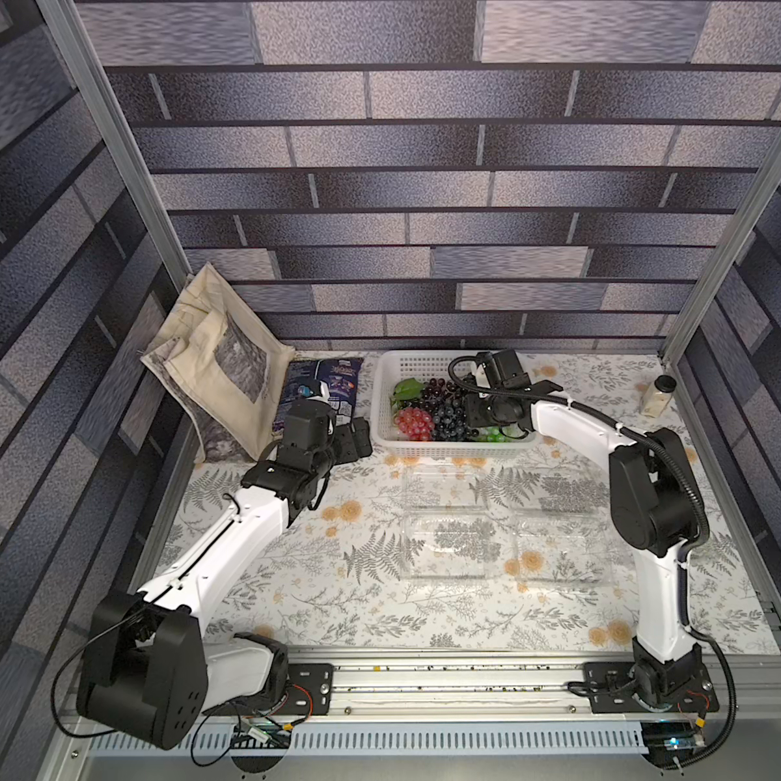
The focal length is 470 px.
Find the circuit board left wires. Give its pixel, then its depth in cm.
(248, 731), 72.1 cm
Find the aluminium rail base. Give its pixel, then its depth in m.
(481, 716), 0.738 m
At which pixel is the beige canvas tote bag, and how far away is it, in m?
(224, 369), 0.960 m
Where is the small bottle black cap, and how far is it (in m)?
(660, 392), 1.043 m
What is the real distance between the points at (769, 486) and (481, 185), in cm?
81.7
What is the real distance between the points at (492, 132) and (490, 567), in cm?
80.9
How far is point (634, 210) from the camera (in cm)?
98.4
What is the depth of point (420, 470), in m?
1.02
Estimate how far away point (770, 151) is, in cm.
87.8
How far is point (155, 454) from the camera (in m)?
1.00
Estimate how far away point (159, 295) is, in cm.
100.4
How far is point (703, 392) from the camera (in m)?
1.15
